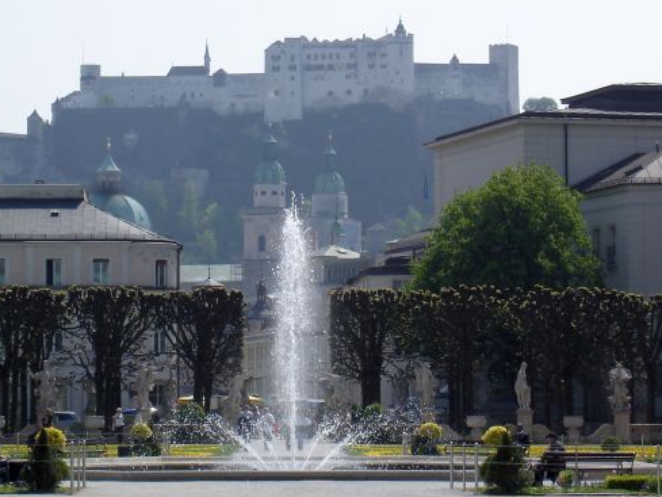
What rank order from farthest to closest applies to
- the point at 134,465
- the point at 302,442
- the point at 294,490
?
the point at 302,442 > the point at 134,465 > the point at 294,490

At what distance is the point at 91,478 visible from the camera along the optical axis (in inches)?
1830

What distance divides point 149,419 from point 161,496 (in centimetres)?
3625

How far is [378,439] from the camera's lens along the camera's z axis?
70.9 metres

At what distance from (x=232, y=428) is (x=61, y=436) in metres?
30.8

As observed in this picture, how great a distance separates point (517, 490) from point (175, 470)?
10.0 metres

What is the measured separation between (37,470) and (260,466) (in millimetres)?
11157

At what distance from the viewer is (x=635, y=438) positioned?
2936 inches

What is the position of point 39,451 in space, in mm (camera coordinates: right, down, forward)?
(-5237, 3654, 41386)

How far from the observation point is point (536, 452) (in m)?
59.2

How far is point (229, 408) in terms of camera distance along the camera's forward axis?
76785 mm

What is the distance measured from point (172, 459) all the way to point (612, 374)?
24528mm

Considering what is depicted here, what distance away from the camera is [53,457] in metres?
41.4

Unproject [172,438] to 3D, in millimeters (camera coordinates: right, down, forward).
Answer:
(-4915, 5882, 71441)

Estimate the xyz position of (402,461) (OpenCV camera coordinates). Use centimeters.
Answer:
(166, 491, 5328)

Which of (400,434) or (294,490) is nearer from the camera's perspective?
(294,490)

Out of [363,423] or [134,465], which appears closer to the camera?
[134,465]

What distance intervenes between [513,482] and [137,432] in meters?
21.5

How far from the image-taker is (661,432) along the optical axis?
75.5m

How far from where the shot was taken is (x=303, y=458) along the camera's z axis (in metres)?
58.0

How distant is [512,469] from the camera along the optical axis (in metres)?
40.7

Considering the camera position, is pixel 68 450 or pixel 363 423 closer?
pixel 68 450

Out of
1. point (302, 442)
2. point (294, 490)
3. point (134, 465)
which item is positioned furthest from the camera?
point (302, 442)
